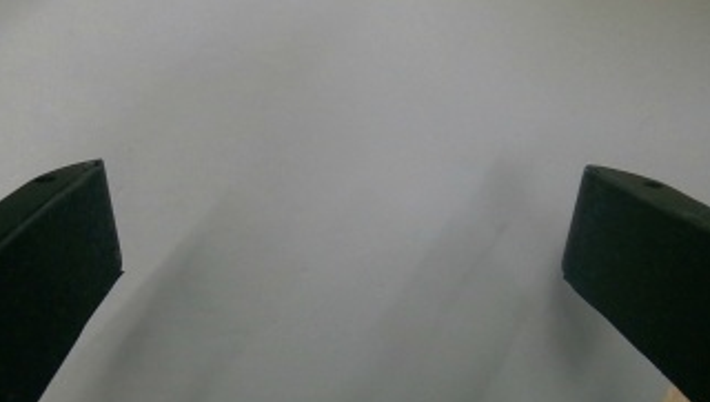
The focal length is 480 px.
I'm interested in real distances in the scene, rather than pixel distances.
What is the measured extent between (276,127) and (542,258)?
75mm

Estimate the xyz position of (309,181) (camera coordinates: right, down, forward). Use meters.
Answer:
(-0.012, -0.005, 0.125)

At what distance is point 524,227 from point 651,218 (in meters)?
0.05

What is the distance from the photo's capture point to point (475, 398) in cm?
10.9

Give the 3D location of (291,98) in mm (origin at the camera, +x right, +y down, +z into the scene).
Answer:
(-18, -29, 134)

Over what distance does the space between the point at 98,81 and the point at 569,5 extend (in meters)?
0.14

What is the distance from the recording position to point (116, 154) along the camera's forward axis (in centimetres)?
12.5

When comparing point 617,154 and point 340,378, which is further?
point 617,154

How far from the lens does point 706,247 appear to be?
0.214 feet

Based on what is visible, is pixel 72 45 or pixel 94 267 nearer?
pixel 94 267

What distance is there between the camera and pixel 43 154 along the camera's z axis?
12.4cm

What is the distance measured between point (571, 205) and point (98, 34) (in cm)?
14.2

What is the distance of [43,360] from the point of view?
0.07 metres

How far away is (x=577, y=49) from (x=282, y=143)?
0.291ft

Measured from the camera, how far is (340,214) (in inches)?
4.82

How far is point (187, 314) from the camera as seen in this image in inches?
4.41

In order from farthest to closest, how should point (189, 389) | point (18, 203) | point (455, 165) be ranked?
point (455, 165), point (189, 389), point (18, 203)

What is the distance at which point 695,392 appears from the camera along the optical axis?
6.8 cm

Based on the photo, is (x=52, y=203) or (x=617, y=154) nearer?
(x=52, y=203)

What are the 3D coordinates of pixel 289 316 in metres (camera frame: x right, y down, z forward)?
(-0.016, 0.027, 0.113)

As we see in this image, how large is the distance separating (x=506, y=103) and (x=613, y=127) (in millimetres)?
28

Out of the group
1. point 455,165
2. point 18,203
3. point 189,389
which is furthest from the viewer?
point 455,165

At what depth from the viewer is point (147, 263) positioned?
0.379 ft
